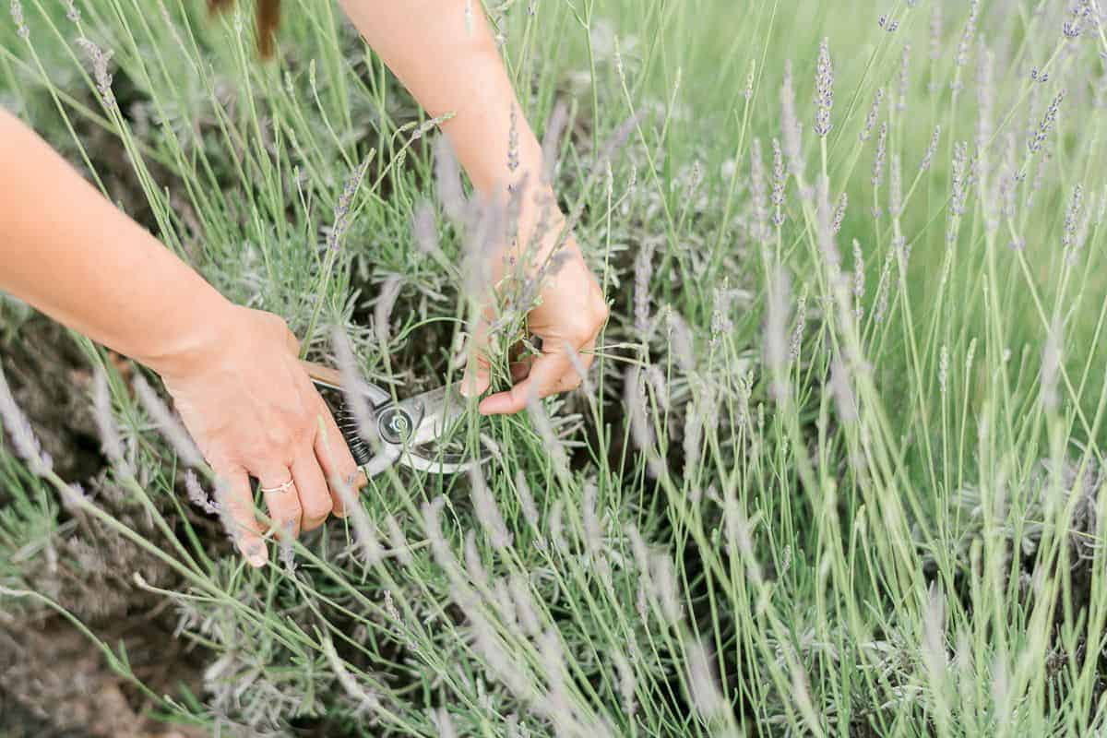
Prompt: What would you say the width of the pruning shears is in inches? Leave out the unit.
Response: 2.3

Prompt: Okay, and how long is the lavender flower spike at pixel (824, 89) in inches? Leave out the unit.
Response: 2.1

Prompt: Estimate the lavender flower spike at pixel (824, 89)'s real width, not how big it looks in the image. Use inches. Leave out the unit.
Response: 0.4

